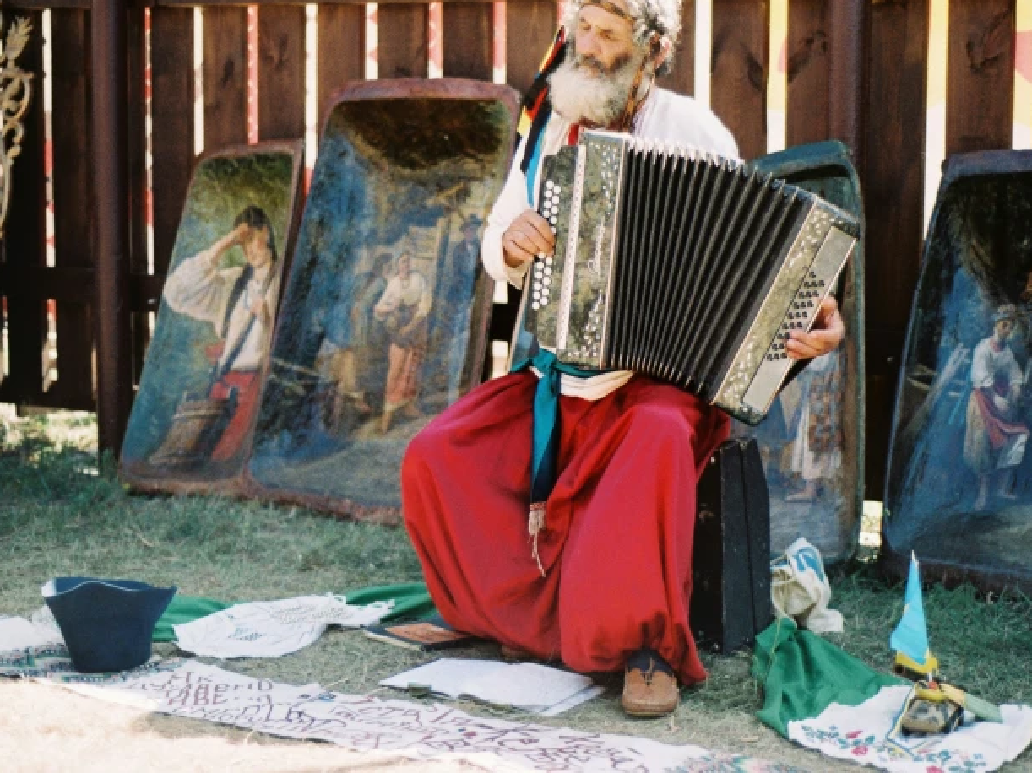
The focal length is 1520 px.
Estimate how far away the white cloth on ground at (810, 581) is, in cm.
413.3
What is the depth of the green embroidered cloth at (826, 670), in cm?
367.4
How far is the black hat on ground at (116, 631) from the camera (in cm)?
363.1
